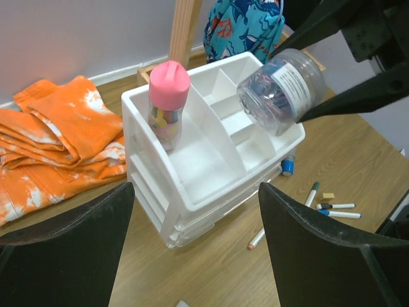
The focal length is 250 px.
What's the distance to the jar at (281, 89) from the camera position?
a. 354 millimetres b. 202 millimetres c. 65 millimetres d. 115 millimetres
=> b. 202 millimetres
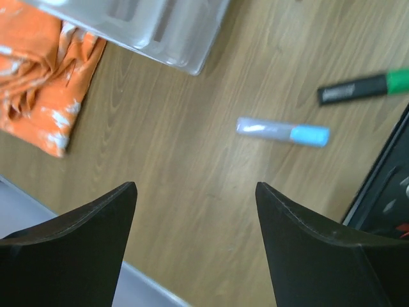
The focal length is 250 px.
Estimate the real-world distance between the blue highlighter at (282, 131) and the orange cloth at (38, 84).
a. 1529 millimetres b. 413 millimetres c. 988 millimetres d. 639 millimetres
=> b. 413 millimetres
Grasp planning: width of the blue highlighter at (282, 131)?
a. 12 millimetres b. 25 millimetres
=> b. 25 millimetres
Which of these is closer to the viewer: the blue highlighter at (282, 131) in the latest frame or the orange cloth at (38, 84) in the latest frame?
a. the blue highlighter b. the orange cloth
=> a. the blue highlighter
